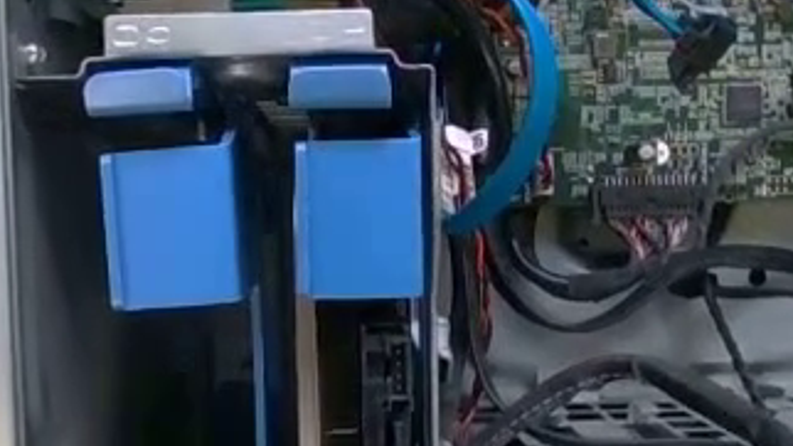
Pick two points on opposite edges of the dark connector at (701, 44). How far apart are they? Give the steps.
Physical span: about 2.3 cm
Edges: (675, 82), (722, 15)
Apparent span = sqrt((722 - 675)^2 + (82 - 15)^2) = 82 px
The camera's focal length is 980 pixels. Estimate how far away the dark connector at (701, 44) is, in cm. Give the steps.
Depth = focal length * physical span / apparent span = 980 * 2.3 / 82 = 27.5 cm
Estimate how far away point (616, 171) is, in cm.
29.4
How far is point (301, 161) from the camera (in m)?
0.158
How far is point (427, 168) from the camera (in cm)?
16.1
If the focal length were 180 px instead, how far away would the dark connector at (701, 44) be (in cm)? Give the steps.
Depth = focal length * physical span / apparent span = 180 * 2.3 / 82 = 5.0 cm
